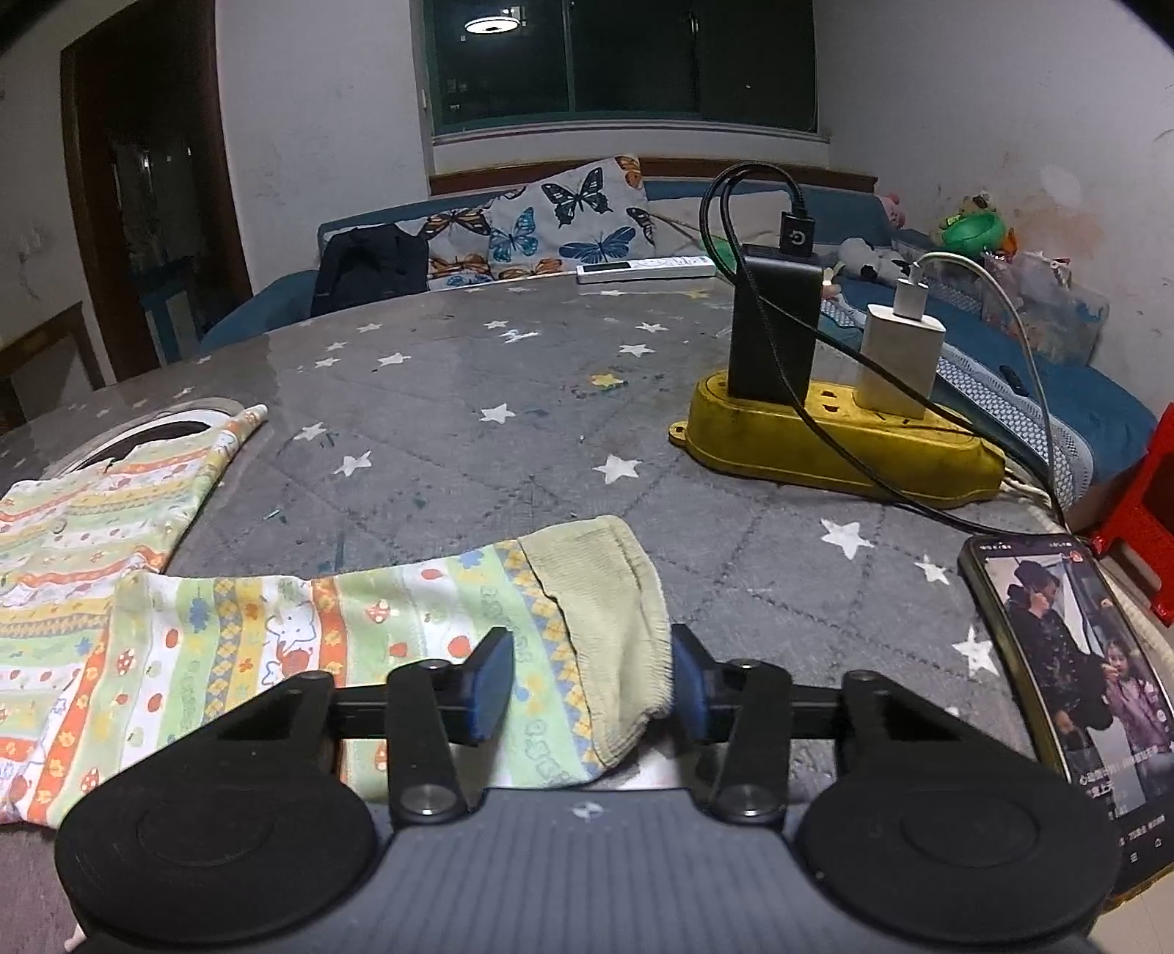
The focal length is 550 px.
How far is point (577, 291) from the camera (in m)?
0.510
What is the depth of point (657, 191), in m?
1.612
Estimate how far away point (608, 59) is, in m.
1.932
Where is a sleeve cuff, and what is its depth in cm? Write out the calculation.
Location: (608, 624)
Edges: (573, 649), (668, 613)
Size in the image = sqrt((668 - 573)**2 + (649 - 613)**2) = 102 px
Physical size ~ 3.0 cm
Distance = focal length * physical size / size in the image = 550 * 3.0 / 102 = 16.2 cm
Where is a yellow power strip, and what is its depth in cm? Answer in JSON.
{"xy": [783, 443], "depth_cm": 22.1}
